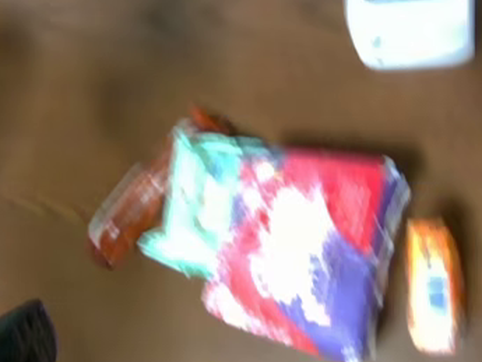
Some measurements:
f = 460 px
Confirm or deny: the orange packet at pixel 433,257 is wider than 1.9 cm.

yep

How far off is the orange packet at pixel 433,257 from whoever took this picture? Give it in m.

approximately 0.28 m

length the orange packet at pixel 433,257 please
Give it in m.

approximately 0.08 m

